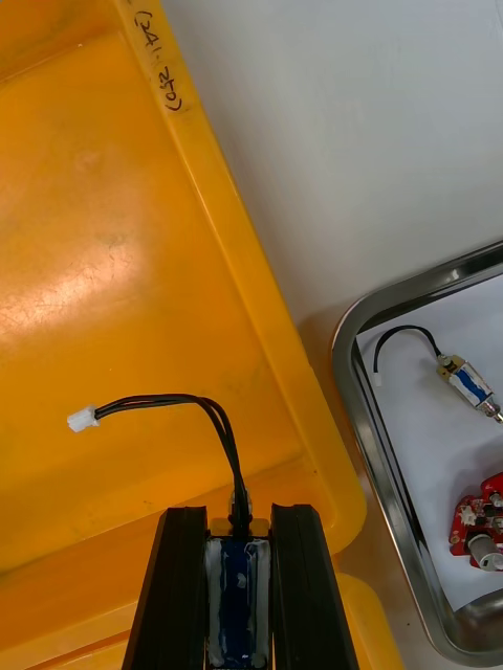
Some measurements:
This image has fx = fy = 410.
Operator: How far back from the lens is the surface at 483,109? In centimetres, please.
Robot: 22.9 centimetres.
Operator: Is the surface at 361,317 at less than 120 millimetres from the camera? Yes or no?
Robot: No.
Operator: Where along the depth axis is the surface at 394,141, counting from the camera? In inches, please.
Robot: 9.1 inches.
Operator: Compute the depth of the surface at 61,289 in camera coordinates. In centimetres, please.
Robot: 24.2 centimetres.
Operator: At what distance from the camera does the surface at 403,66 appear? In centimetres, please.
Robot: 22.5 centimetres.
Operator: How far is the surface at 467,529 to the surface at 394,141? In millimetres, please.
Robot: 247 millimetres.
